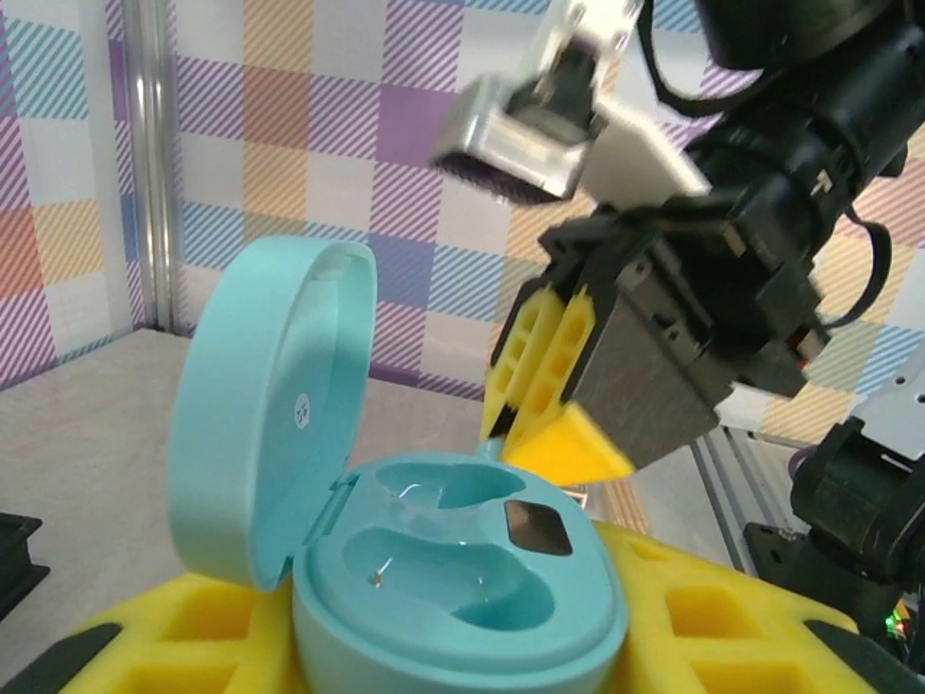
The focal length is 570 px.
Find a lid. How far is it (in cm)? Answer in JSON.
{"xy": [257, 415], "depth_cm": 5.1}
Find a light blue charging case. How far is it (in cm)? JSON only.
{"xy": [451, 571], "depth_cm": 6.9}
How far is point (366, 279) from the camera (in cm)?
8.8
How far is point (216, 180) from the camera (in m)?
0.74
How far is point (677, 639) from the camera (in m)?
0.06
